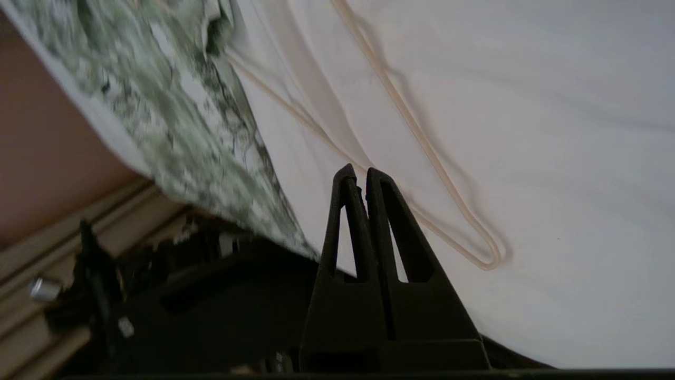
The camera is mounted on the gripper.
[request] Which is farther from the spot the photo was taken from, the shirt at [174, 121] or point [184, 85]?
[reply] the shirt at [174, 121]
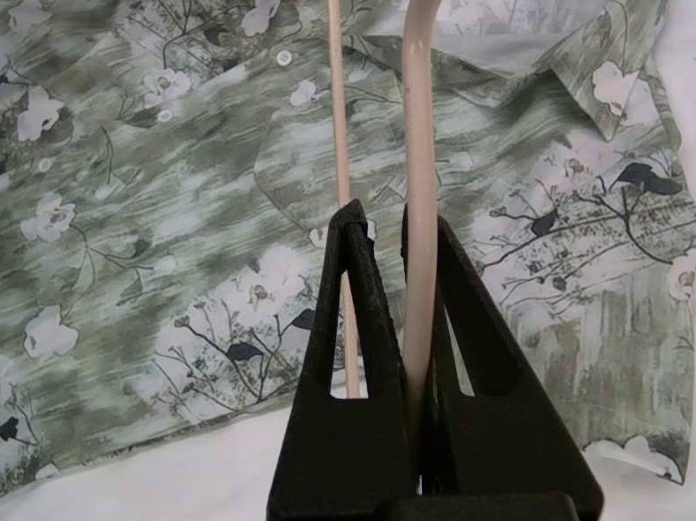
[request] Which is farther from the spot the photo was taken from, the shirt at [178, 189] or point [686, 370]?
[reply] the shirt at [178, 189]
